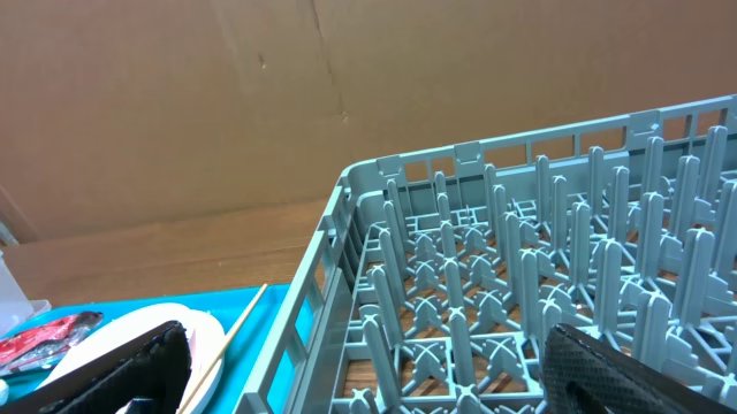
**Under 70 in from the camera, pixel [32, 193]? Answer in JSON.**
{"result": true}

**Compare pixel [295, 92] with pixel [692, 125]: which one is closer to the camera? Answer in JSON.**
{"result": "pixel [692, 125]"}

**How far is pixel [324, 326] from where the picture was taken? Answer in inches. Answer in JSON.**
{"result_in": 11.2}

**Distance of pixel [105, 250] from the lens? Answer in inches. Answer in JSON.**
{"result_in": 27.1}

